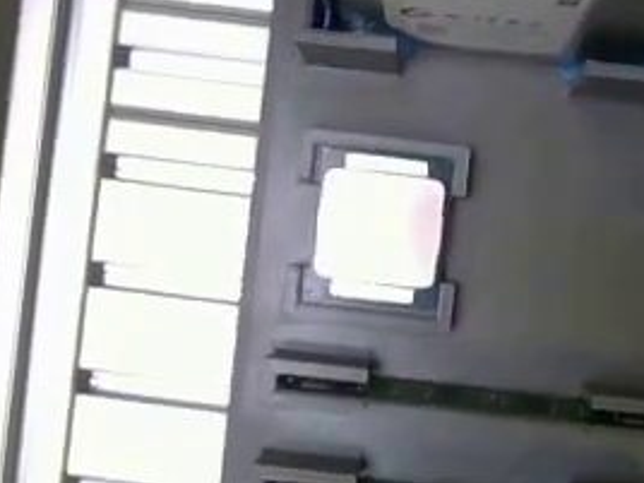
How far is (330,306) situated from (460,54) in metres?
0.10

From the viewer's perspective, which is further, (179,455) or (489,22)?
(179,455)

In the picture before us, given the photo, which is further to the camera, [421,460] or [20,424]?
[20,424]

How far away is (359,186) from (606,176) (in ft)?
0.29

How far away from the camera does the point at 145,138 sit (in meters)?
0.35

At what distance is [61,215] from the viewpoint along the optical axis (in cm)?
35.7

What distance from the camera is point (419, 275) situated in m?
0.32

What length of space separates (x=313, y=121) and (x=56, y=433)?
0.15 m

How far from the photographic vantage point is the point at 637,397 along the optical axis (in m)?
0.32

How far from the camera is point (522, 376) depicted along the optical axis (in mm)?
329

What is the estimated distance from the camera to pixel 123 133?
354 mm

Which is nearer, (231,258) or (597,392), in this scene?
(597,392)

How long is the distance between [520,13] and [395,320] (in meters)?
0.11

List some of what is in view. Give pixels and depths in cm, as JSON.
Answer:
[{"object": "gray holder", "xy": [556, 279], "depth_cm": 32.9}, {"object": "ram", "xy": [481, 397], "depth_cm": 33.1}]

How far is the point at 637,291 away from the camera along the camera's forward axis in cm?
32.5

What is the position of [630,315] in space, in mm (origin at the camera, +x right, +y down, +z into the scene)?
(109, 26, 326)

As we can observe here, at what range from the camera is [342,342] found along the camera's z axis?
0.34m

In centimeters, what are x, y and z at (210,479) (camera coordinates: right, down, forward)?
(-4.0, 8.7, 34.8)
